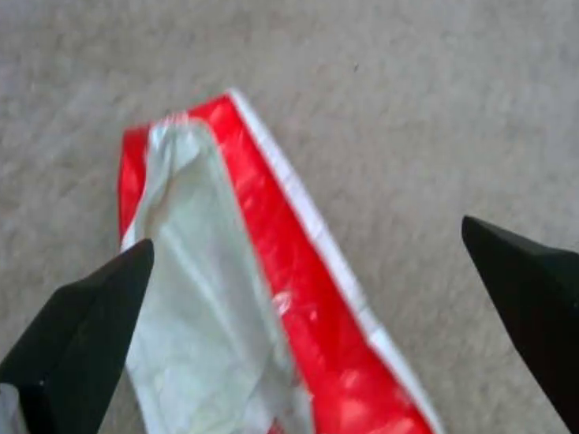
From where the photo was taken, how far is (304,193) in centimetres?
18.6

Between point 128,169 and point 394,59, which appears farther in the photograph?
point 394,59

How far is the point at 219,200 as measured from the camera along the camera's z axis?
6.43 inches

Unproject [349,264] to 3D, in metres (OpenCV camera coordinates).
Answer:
(0.029, 0.018, 0.196)

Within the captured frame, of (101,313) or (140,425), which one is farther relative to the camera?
(140,425)

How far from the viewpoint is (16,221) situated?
0.17m

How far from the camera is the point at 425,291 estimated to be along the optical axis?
0.20 m

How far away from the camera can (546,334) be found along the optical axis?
0.09 meters

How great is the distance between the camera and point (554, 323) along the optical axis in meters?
0.09

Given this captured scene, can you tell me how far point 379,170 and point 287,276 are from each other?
3.29 inches

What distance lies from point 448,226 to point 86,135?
0.19m

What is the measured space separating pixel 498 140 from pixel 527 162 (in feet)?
0.07

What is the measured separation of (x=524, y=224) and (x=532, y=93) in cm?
8.8

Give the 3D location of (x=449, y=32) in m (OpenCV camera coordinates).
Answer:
(0.115, -0.100, 0.280)

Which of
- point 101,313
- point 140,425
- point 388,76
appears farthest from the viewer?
point 388,76

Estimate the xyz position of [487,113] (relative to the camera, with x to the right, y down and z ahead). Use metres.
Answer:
(0.131, -0.052, 0.259)

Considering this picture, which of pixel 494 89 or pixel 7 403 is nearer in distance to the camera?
pixel 7 403

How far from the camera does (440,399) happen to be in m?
0.18

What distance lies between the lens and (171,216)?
0.526ft

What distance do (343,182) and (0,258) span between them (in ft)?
0.53

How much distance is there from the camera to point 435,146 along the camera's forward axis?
23.7cm

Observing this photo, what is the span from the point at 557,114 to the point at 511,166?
0.06 metres

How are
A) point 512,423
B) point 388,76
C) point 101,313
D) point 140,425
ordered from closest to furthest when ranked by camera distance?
1. point 101,313
2. point 140,425
3. point 512,423
4. point 388,76
